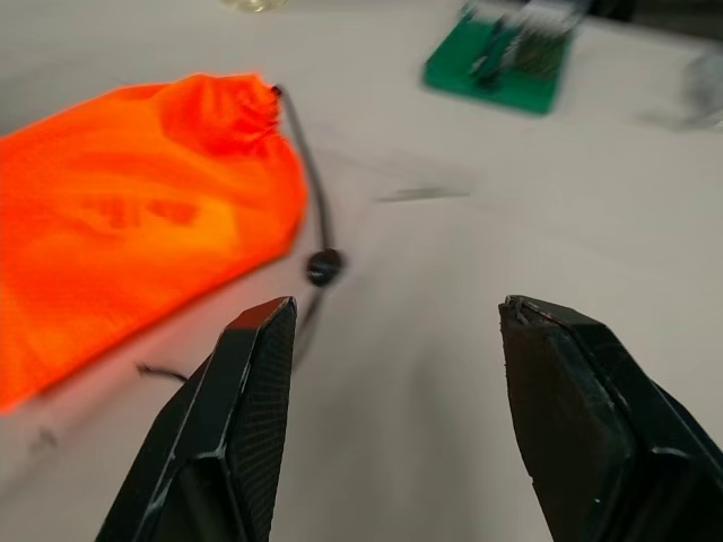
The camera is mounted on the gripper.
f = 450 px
[request] how far away is the spot at <244, 367> from the camera in this shot
Round it. Don't use digits.
[reply] Seven centimetres
[request] So how far away from us is the spot at <250, 164> in this picture? Round it. Don't use digits.
[reply] Twenty-two centimetres
[request] The spot at <28, 302> is how far from the camera? Round it. Don't use digits.
[reply] Seventeen centimetres
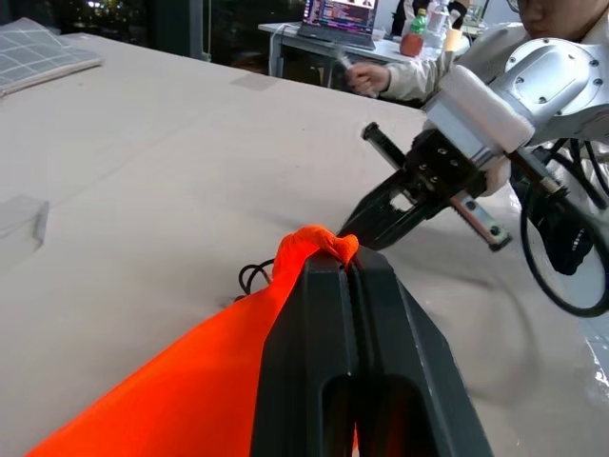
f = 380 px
[request] how far away is the spot at <118, 199> from the camera in this shot
Round it. Don't use digits.
[reply] Twenty-nine centimetres
[request] So how far away from us is the spot at <548, 404> in this picture? Round it. Don't use digits.
[reply] Twenty centimetres
[request] The spot at <164, 163> is how far from the camera? Round it. Don't use digits.
[reply] Thirty-four centimetres
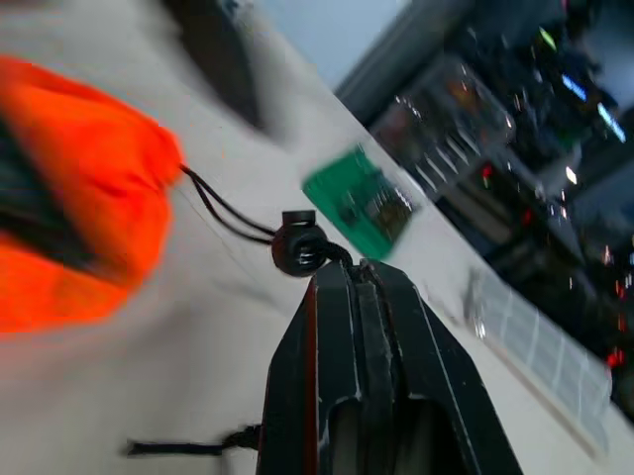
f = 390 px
[request] how far away is the spot at <293, 215> from the camera in this shot
Round it. Don't use digits.
[reply] Twelve centimetres
[request] So how far away from us is the spot at <463, 90> in this picture? Round it. Don't use digits.
[reply] Forty centimetres
[request] The spot at <288, 191> is how far from the camera? Round it. Don't use digits.
[reply] Thirty-four centimetres
